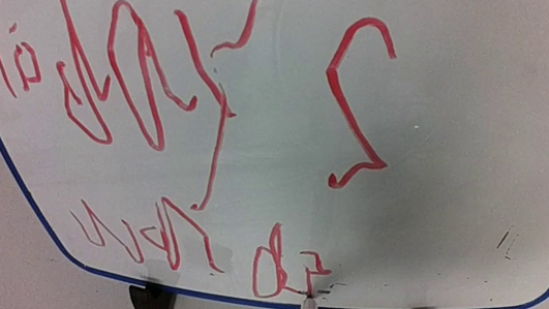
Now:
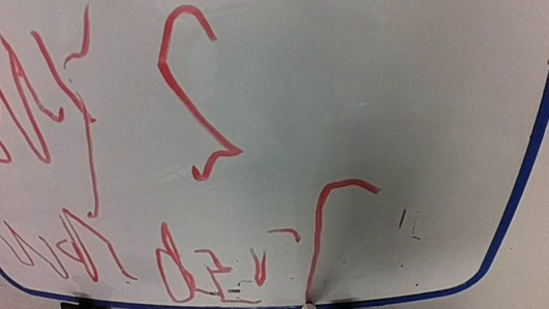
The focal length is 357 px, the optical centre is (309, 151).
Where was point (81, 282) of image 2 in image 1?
[153, 267]
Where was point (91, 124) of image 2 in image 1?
[228, 118]
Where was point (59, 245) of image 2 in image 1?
[144, 231]
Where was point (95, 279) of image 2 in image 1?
[174, 267]
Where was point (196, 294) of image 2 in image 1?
[283, 291]
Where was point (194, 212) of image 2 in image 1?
[316, 216]
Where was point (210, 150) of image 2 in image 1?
[355, 161]
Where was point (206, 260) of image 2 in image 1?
[308, 262]
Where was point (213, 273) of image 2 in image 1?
[310, 274]
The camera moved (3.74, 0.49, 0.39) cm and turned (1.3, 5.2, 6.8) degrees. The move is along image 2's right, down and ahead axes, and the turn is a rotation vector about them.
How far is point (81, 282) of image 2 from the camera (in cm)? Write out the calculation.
Match in image 1: (153, 267)
Lens distortion: too large to triangulate
Estimated depth ≈ 16.6 cm
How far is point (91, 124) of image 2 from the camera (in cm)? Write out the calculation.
Match in image 1: (228, 118)
Lens distortion: too large to triangulate
Estimated depth ≈ 10.7 cm
